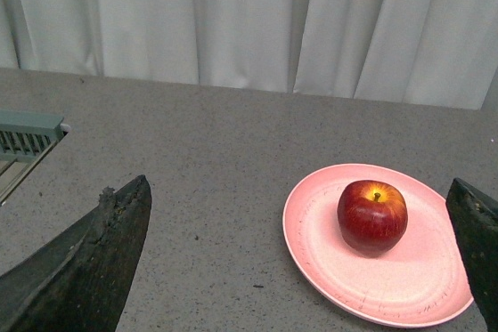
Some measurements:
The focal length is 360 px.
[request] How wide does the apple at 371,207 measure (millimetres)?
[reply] 74 millimetres
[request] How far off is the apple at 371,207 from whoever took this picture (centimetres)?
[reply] 38.3 centimetres
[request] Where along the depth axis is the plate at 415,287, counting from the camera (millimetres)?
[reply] 380 millimetres
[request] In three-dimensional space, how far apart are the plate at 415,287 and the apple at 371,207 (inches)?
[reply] 3.8 inches
